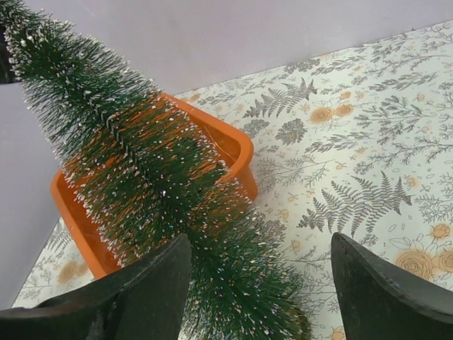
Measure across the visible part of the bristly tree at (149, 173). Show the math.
Actual span ≈ 9.7 cm
Edge pixels: (89, 214), (205, 136)
Apparent span = √((205 - 89)² + (214 - 136)²) = 140 px
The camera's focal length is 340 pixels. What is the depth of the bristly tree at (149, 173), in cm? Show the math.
Distance = focal length × actual span / apparent span = 340 × 9.7 / 140 = 23.6 cm
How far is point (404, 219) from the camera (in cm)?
42.7
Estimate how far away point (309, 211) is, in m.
0.493
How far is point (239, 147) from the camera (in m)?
0.496
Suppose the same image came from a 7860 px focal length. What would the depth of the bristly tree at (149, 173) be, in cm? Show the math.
Distance = focal length × actual span / apparent span = 7860 × 9.7 / 140 = 544.6 cm
